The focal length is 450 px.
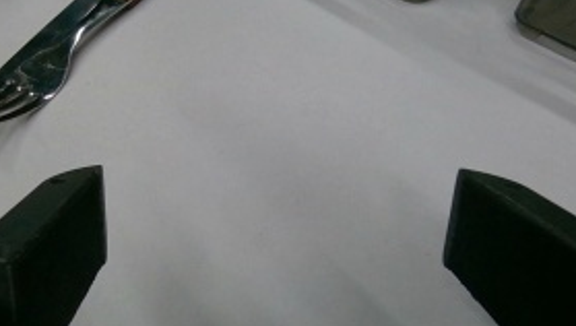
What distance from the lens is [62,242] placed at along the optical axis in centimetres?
7.1

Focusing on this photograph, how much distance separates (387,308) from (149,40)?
0.15 m

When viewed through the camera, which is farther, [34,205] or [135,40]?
[135,40]

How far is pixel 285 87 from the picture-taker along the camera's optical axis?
6.98 inches

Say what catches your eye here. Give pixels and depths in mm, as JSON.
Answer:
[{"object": "fork", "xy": [11, 89], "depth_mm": 170}]

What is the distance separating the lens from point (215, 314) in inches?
4.80

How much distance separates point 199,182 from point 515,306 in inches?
3.83

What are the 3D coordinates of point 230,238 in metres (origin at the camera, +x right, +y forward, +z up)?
(-0.018, 0.137, -0.023)

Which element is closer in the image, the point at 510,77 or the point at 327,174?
the point at 327,174

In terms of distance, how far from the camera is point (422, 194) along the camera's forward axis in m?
0.15

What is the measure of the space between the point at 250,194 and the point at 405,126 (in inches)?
2.41

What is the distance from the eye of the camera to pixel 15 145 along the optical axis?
15.8cm

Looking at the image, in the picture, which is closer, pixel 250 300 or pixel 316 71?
pixel 250 300

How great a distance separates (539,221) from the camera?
0.08 meters

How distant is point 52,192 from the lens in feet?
0.25

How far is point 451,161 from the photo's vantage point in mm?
155

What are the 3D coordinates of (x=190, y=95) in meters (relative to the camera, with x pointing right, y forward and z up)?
(-0.039, 0.174, 0.027)

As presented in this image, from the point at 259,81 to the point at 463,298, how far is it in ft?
0.34
